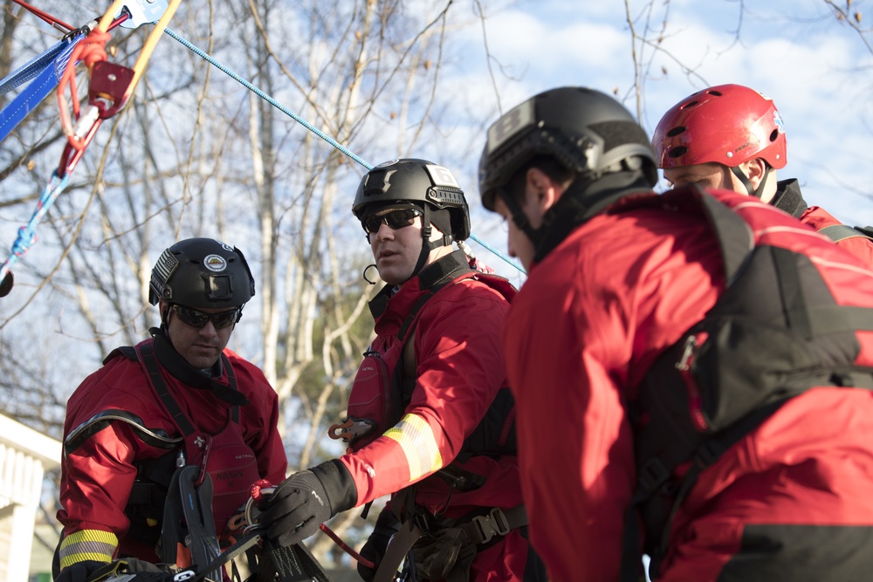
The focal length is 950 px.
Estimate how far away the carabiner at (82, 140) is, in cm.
299.2
